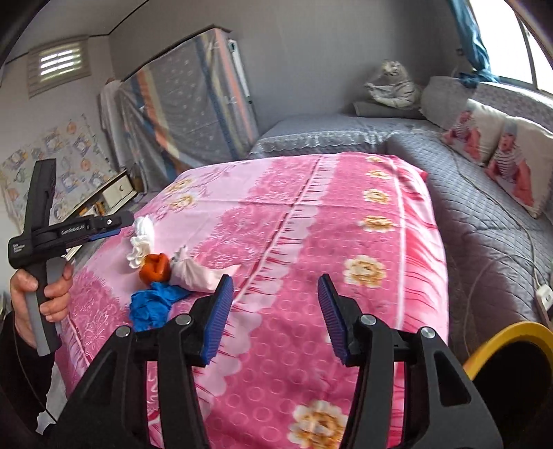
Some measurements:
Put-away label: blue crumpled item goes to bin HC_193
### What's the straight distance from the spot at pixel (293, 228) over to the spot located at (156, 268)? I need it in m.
0.219 m.

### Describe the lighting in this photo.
The room is lit by daylight, with a bright window at the upper right.

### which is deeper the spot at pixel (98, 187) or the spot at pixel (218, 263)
The spot at pixel (98, 187).

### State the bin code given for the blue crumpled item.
The blue crumpled item goes to bin HC_193.

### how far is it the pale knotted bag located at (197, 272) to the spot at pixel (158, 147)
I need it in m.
2.471 m.

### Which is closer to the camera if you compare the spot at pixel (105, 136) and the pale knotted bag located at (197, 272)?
The pale knotted bag located at (197, 272).

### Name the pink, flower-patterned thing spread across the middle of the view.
a tablecloth

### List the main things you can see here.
table, crumpled items, sofa, cushions, curtain, hand-held gripper, yellow-rimmed container

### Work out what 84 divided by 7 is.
84 divided by 7 is 12.

